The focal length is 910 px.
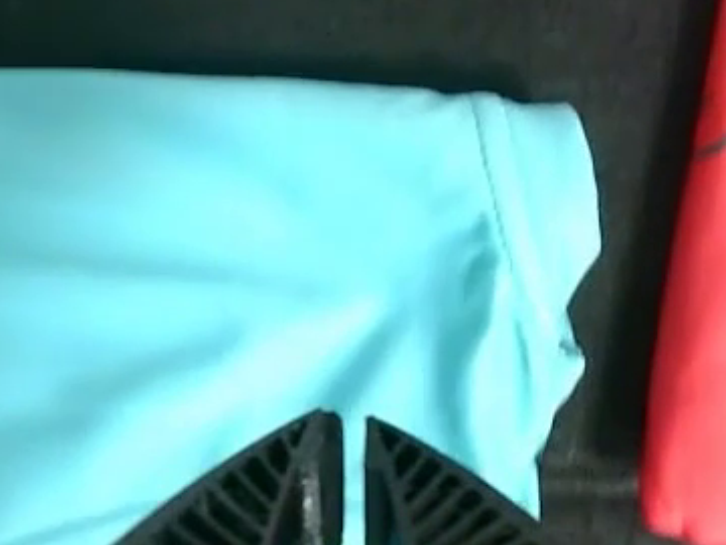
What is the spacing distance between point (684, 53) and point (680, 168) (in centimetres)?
3.1

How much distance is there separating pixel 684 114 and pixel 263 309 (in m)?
0.126

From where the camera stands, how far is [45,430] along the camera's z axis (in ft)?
0.773

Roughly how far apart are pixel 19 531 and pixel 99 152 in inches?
3.91

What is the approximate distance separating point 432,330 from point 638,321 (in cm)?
5.6

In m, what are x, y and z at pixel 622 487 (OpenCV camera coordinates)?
(0.069, 0.057, 0.243)

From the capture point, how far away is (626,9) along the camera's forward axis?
25.1 centimetres

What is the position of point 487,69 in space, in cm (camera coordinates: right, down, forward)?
(3.4, -5.5, 25.0)

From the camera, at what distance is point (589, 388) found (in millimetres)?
244

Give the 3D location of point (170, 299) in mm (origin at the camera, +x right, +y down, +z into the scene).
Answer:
(-51, 7, 241)

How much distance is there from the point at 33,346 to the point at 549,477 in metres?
0.140

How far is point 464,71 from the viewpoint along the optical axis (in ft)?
0.819

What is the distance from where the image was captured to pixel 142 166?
242 millimetres

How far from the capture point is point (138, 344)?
23.9cm

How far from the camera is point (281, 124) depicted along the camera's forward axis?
0.801 feet

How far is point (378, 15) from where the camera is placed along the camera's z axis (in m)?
0.250

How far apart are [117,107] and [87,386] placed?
7.3 centimetres

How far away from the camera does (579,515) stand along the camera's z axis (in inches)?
9.53
